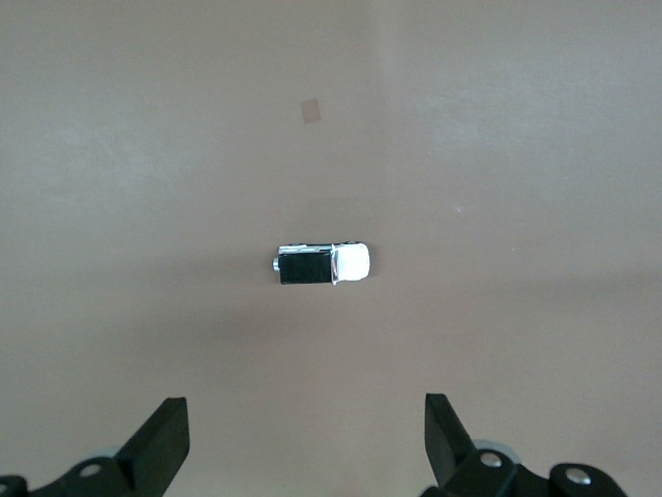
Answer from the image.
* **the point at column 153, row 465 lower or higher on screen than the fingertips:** lower
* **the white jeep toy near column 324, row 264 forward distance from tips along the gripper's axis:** 386 millimetres
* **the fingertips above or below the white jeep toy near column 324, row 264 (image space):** below
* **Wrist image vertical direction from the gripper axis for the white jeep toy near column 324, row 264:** up
